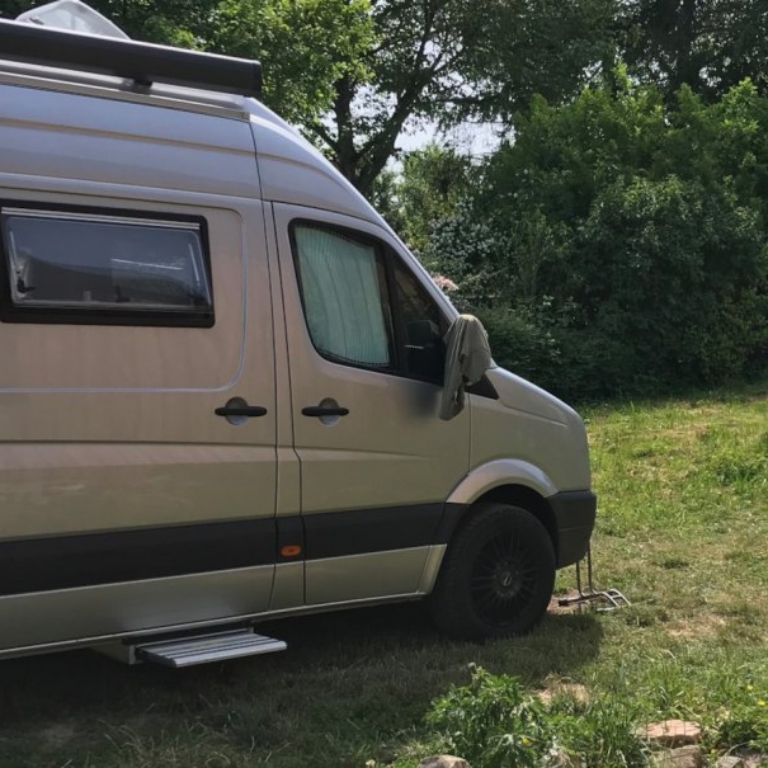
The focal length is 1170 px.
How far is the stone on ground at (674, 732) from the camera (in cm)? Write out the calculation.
Endpoints: (639, 732), (702, 732)
Real size ≈ 22.7 cm
Size in the image = 702 − 639 = 63 px
Distance from the camera = focal length × real size / size in the image = 1170 × 22.7 / 63 = 421.6 cm
